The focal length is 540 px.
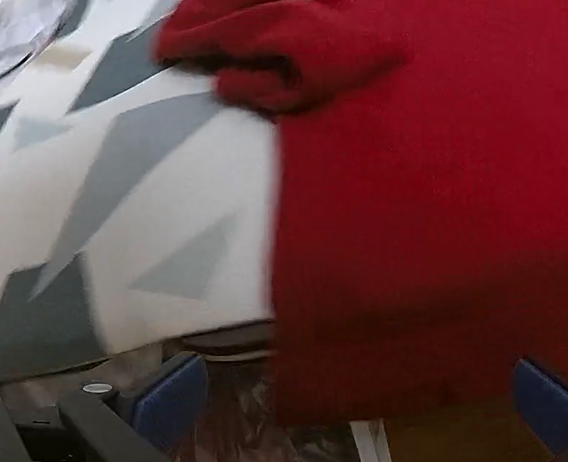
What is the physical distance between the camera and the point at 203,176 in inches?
10.70

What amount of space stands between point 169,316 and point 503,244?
136 millimetres

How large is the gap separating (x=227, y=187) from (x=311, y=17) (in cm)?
11.1

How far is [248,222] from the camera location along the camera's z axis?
241 mm

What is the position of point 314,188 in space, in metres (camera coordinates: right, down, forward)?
(0.014, -0.019, 0.243)

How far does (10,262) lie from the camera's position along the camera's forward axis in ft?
0.902

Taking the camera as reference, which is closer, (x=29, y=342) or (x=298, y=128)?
(x=29, y=342)

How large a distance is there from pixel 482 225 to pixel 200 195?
134 millimetres

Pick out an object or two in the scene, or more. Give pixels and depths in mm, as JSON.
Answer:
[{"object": "white table", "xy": [67, 224], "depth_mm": 283}, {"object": "dark red shirt", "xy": [539, 130], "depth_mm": 227}]

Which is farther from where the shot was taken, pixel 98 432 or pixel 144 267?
pixel 144 267

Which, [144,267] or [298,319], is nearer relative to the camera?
[298,319]

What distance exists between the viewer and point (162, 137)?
31.1cm

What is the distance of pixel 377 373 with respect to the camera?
19.0 cm

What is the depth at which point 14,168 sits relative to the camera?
34.0 cm

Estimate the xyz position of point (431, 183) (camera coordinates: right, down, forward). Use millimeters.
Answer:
(62, -20, 223)

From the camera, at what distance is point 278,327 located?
0.203 metres

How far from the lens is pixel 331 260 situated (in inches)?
8.40

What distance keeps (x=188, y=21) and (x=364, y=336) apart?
0.279m
